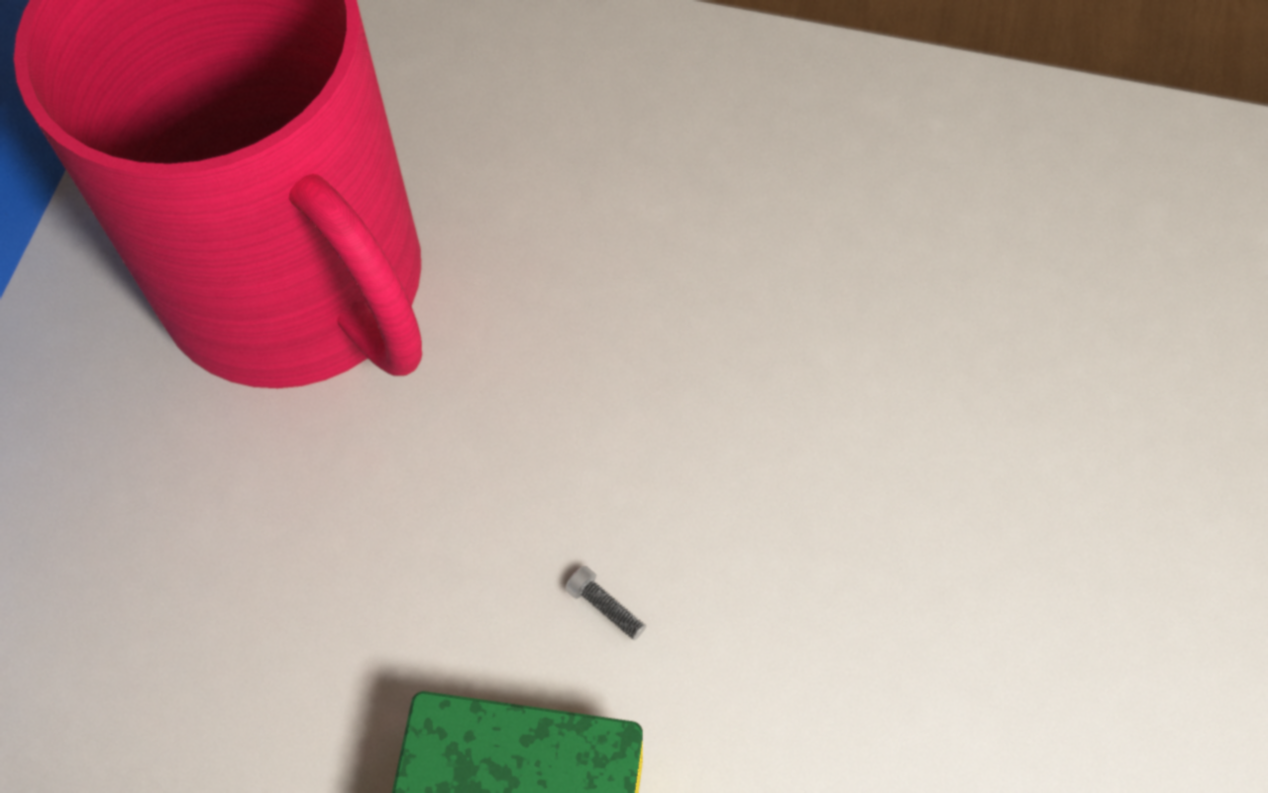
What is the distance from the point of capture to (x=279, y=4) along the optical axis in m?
0.402

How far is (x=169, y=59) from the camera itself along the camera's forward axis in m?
0.414

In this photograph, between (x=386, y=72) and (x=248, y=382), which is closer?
(x=248, y=382)

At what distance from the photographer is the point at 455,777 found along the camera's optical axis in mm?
350

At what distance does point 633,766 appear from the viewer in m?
0.351

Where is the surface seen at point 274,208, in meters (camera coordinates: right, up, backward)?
(-0.090, 0.047, -0.360)

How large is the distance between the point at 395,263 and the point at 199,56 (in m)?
0.082

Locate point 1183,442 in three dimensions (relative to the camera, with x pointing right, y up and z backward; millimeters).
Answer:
(165, -14, -433)

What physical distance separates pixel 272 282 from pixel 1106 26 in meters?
1.139

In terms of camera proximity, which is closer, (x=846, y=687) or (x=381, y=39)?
(x=846, y=687)

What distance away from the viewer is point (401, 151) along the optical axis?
47.9cm

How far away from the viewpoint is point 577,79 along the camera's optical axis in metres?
0.492

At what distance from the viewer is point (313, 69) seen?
42.6cm

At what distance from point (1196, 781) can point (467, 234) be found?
27.0 cm

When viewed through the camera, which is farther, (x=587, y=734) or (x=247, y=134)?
(x=247, y=134)

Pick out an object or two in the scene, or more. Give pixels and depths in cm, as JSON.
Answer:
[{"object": "mug", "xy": [250, 204], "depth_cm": 35.5}]

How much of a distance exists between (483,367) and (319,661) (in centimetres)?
10.2

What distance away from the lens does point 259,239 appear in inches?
14.50
